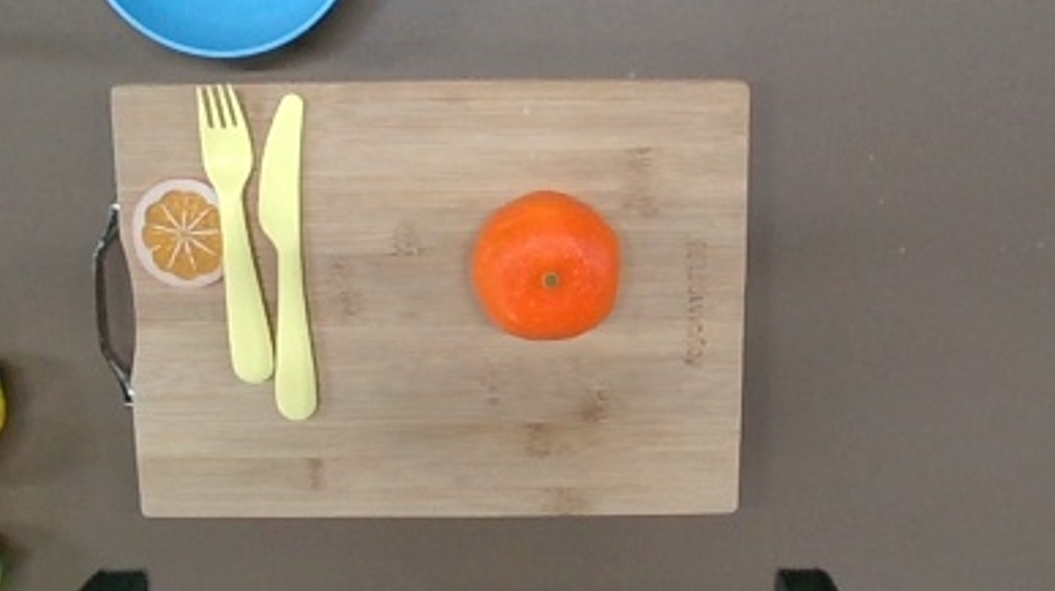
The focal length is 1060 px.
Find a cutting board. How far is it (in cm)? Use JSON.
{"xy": [448, 415], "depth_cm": 56.9}
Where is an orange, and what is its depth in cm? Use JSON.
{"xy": [543, 265], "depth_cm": 49.5}
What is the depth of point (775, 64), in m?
0.553
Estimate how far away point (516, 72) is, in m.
0.553
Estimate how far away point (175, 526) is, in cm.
58.9
